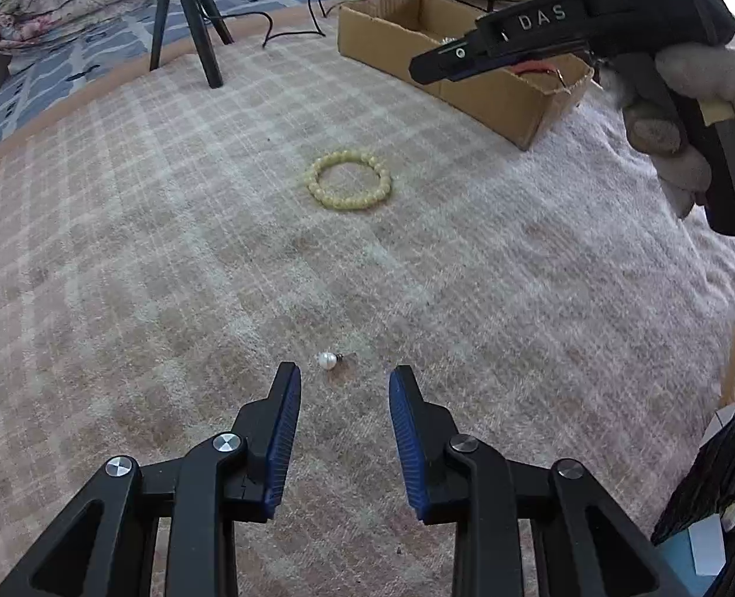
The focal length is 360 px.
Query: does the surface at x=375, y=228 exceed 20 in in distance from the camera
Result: No.
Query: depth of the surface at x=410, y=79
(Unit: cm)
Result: 31.5 cm.
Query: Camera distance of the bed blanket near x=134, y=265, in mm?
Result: 198 mm.
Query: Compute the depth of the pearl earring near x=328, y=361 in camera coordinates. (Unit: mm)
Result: 178 mm.
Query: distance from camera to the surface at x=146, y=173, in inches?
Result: 9.5 in.
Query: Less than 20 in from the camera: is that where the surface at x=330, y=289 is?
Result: Yes.
